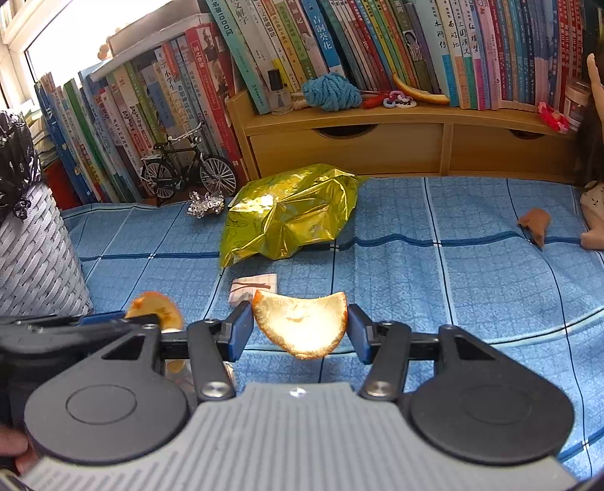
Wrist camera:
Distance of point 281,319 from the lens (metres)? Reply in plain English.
Looking through the camera, point 281,319 is about 0.134 metres away.
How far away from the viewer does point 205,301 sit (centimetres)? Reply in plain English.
The estimated depth of point 205,301 from the camera is 25.4 centimetres.
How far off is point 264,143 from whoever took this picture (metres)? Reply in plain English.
Relative to the camera, point 264,143 sits at a depth of 0.335 metres.
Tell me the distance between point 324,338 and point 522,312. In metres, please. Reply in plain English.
Point 522,312 lies at a distance from point 324,338 of about 0.182 metres.
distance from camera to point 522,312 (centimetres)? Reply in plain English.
The distance between the lens and point 522,312 is 17.4 centimetres.
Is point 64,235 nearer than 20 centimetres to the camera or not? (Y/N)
N
